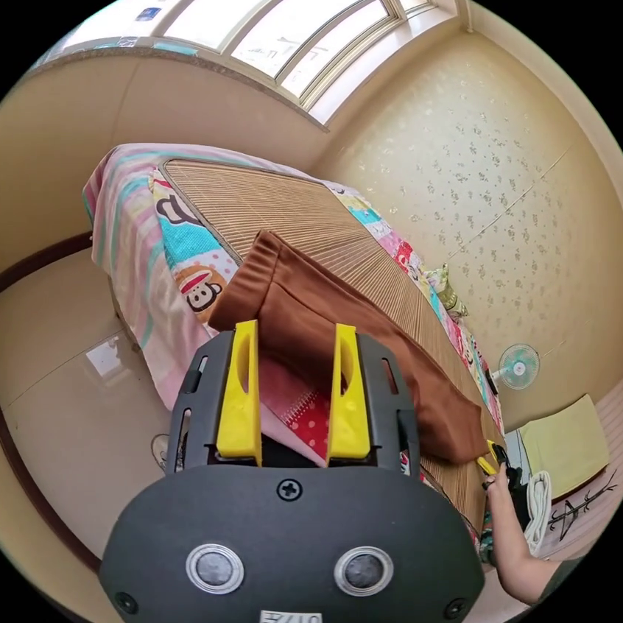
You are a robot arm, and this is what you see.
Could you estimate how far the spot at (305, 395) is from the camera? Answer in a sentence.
Measured from the camera, the spot at (305, 395) is 0.26 m away.
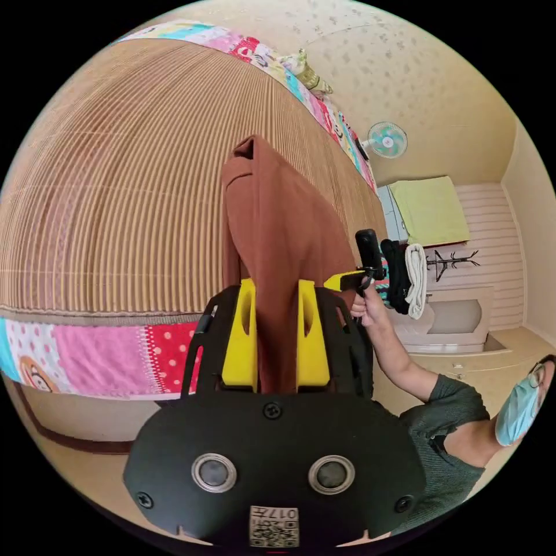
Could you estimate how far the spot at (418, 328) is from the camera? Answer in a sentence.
Measured from the camera, the spot at (418, 328) is 2.08 m away.
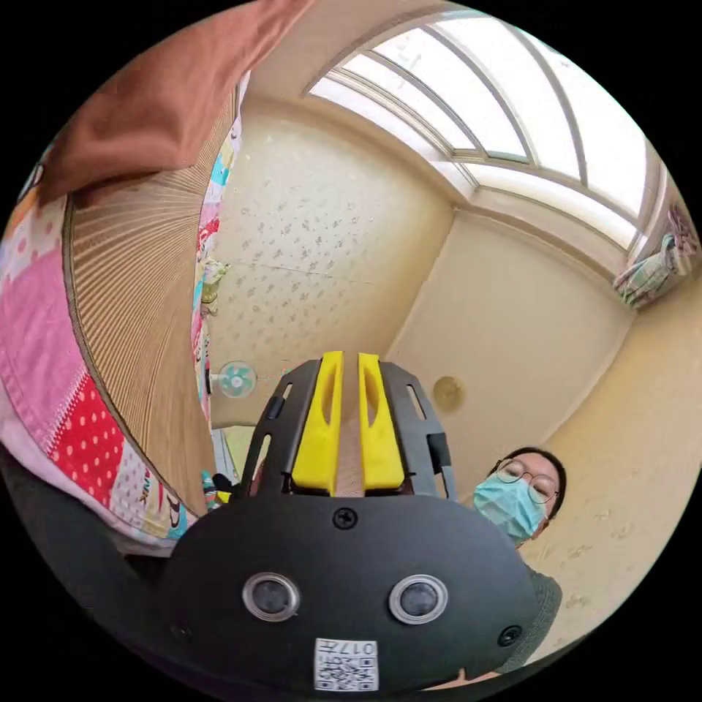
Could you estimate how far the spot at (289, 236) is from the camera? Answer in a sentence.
Measured from the camera, the spot at (289, 236) is 1.66 m away.
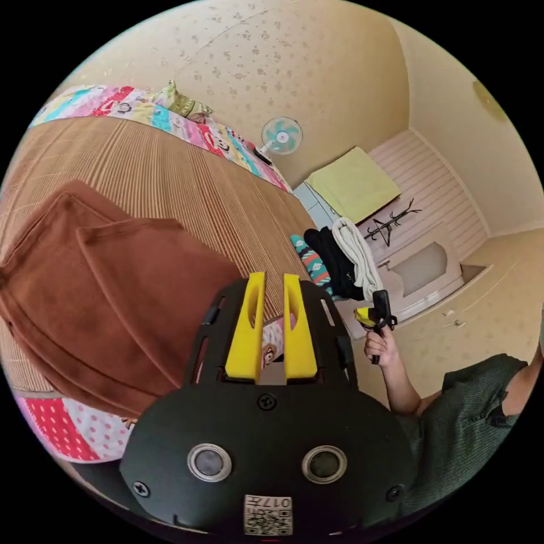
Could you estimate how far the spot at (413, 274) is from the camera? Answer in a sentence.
Measured from the camera, the spot at (413, 274) is 2.02 m away.
